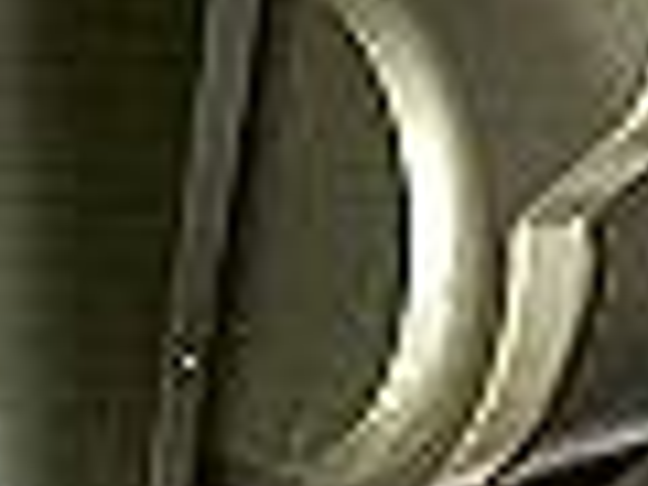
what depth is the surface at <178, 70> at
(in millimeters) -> The surface at <178, 70> has a depth from the camera of 185 mm.
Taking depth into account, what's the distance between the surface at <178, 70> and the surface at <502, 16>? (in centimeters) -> The actual distance between the surface at <178, 70> and the surface at <502, 16> is close to 6 cm.
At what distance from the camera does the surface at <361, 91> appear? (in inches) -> The surface at <361, 91> lies at roughly 7 in from the camera.
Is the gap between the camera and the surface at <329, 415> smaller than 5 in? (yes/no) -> No.
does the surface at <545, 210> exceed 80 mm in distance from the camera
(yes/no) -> Yes.
